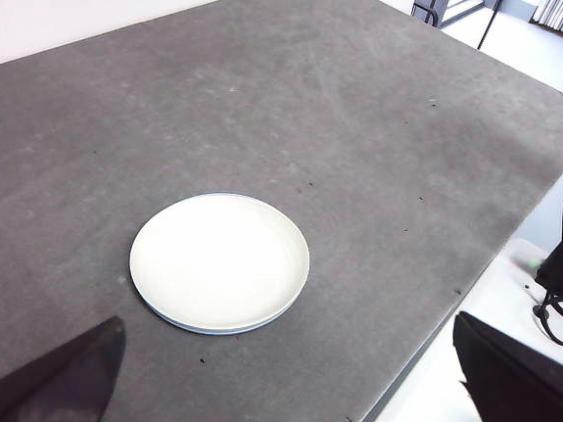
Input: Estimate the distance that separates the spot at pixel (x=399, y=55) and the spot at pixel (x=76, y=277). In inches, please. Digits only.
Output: 30.1
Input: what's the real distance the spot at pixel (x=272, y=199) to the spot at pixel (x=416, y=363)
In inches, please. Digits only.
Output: 11.1
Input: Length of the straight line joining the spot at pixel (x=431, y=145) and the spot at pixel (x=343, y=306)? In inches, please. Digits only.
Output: 14.5
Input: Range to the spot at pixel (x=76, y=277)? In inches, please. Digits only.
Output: 20.0
